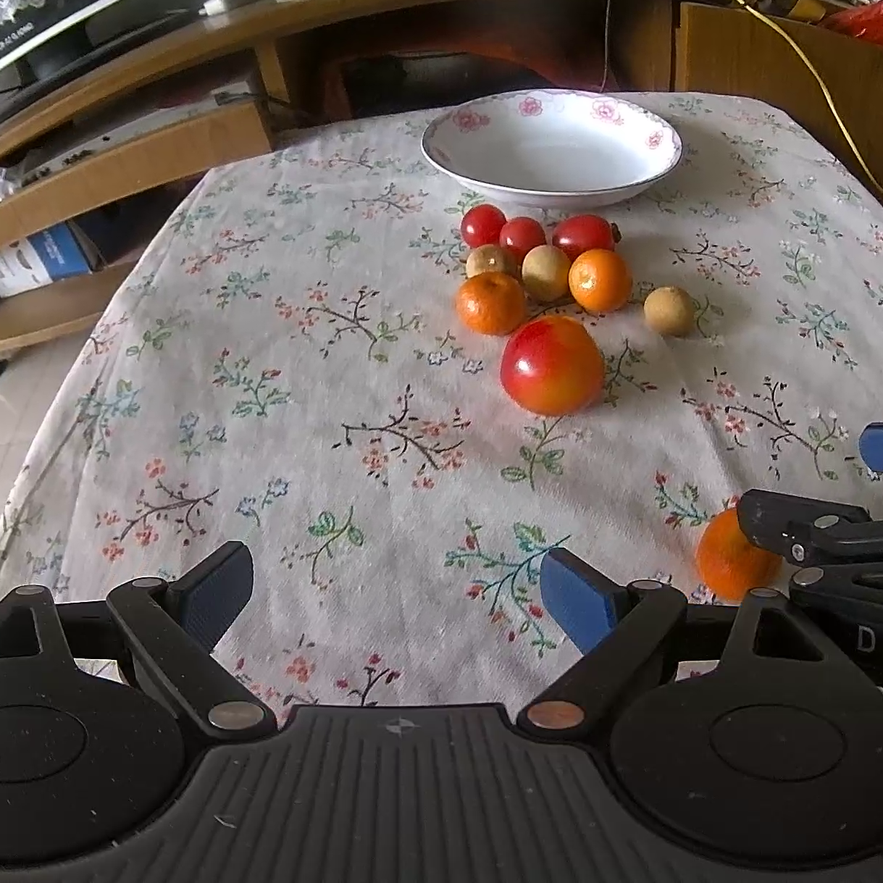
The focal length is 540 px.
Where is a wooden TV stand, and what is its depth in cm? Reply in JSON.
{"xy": [75, 181], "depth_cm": 46.4}
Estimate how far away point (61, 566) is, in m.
0.211
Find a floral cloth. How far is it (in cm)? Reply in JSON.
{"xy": [293, 413], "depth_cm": 25.1}
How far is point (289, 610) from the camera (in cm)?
19.3
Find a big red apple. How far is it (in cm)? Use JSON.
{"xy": [553, 366], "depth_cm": 20.4}
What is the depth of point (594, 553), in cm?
18.7
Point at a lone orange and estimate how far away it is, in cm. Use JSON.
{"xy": [731, 558], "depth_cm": 15.6}
